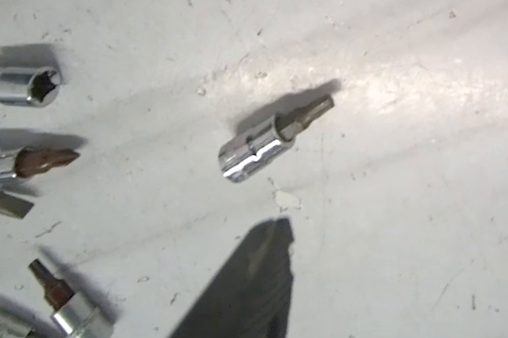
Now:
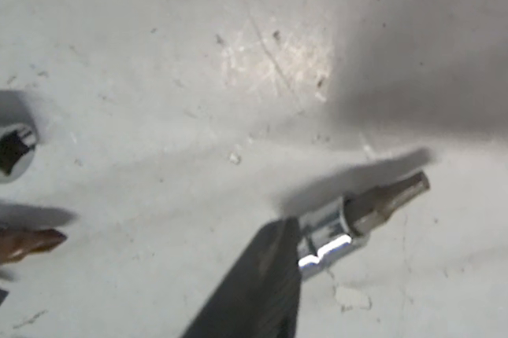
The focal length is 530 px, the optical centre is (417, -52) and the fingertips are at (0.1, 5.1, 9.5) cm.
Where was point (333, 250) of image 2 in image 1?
[268, 150]
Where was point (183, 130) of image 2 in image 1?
[165, 71]
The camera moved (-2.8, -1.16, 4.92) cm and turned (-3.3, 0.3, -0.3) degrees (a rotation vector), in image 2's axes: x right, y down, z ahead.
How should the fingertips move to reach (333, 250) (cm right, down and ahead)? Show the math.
In image 1: (268, 150)
Lens distortion: small
Corrected for the turn = (268, 150) rotated by (3.3, -0.3, 0.3) degrees = (267, 115)
Shift in y = 115 - 250 = -135 px
Pixels from centre = 115 - (-52) = 167 px
Depth = (focal length * move down - pixels from centre * move ahead) / shift = (530 * (-1.16) - 167 * 4.92) / (-135) = (-614.8 - 821.64) / (-135) = -1436.44 / (-135) = 10.6 cm
Right of the camera ≈ -1.7 cm
Down from the camera ≈ 5.6 cm
Offset = (right, down, depth) - fingertips = (-1.7, 5.6, 10.6) - (0.1, 5.1, 9.5) = (-1.8, 0.5, 1.1) cm
Between the fingers? maybe
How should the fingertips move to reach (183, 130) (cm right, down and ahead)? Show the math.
In image 1: (165, 71)
Lens distortion: small
Corrected for the turn = (165, 71) rotated by (3.3, -0.3, 0.3) degrees = (164, 38)
Shift in y = 38 - 130 = -92 px
Pixels from centre = 38 - (-52) = 90 px
Depth = (focal length * move down - pixels from centre * move ahead) / shift = (530 * (-1.16) - 90 * 4.92) / (-92) = (-614.8 - 442.8) / (-92) = -1057.6 / (-92) = 11.5 cm
Right of the camera ≈ -5.1 cm
Down from the camera ≈ 3.7 cm
Offset = (right, down, depth) - fingertips = (-5.1, 3.7, 11.5) - (0.1, 5.1, 9.5) = (-5.2, -1.4, 2.0) cm
Between the fingers? no
